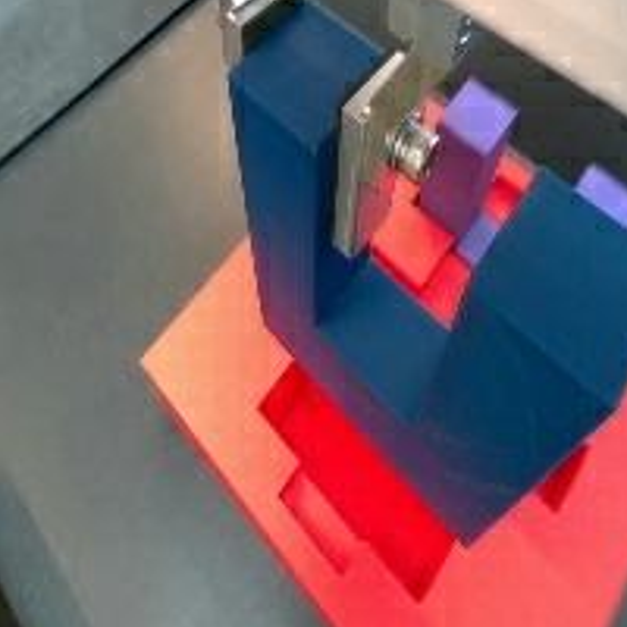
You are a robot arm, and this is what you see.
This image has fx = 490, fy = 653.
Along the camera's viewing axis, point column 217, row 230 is 36cm out.
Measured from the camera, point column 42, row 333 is 33cm away.
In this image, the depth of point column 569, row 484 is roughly 25cm.
